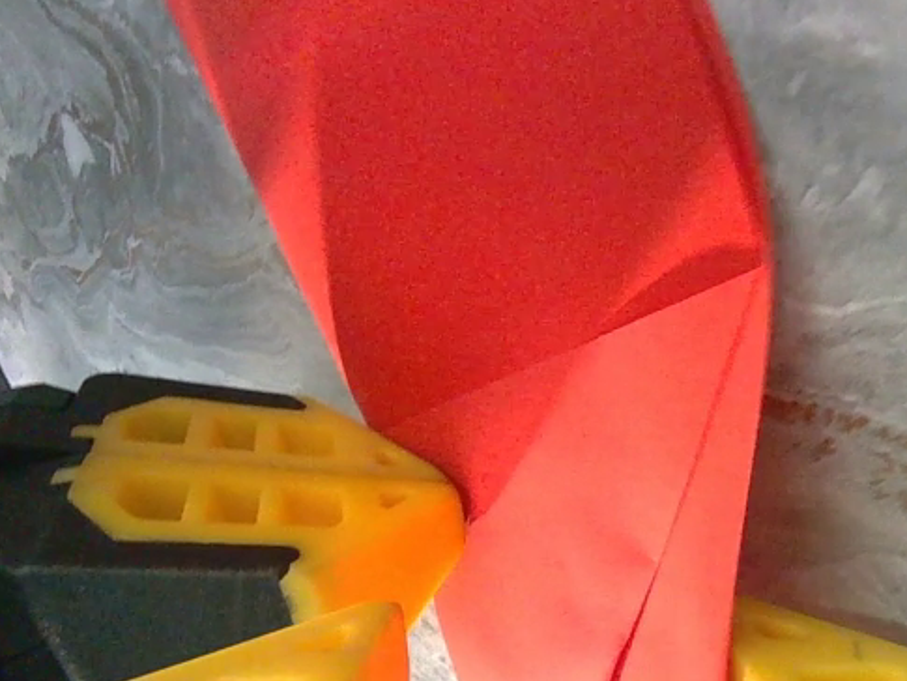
Question: I need the distance between the fingertips and the red paper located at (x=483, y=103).
1: 0.074 m
2: 0.125 m
Answer: 1

